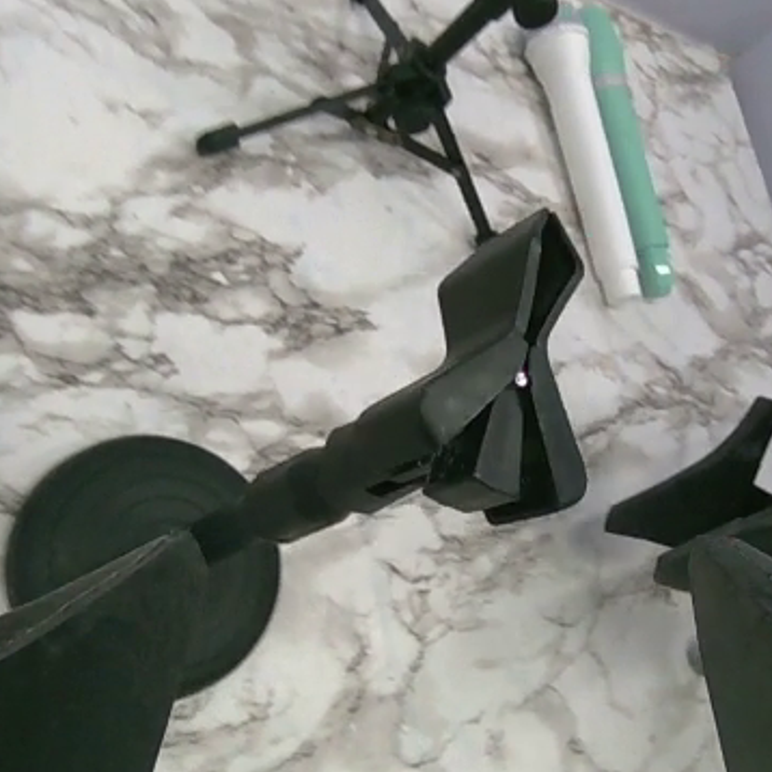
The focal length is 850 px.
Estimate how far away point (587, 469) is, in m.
0.56
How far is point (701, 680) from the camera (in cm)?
57.4
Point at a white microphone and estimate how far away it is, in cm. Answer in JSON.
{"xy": [559, 46], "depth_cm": 61.9}
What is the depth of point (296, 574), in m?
0.40
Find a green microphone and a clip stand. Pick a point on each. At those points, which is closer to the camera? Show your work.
Green microphone: at (607, 54), depth ≈ 65.2 cm
Clip stand: at (406, 100), depth ≈ 45.5 cm
Depths: 45.5 < 65.2
Closer to the camera: clip stand
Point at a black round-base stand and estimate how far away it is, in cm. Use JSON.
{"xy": [123, 492], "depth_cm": 33.6}
